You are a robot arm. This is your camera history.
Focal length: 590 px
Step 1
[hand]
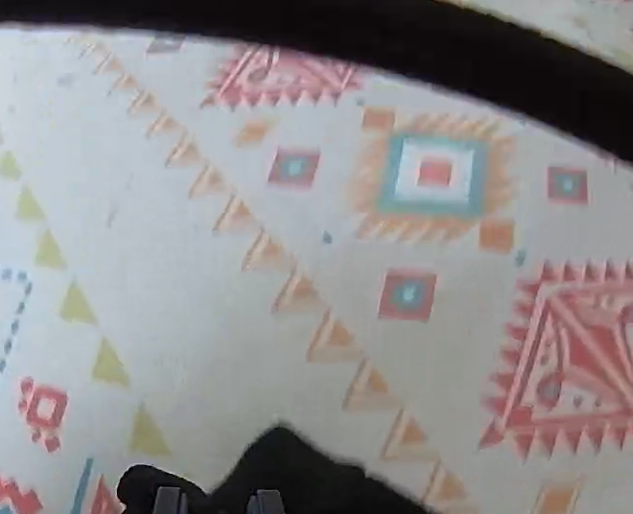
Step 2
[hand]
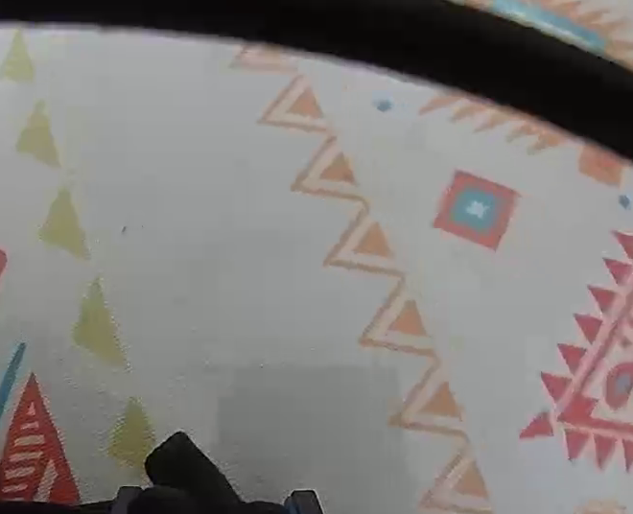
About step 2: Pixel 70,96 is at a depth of 0.16 m.
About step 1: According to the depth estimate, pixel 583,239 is 0.22 m from the camera.
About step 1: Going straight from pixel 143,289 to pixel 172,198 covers 0.04 m.
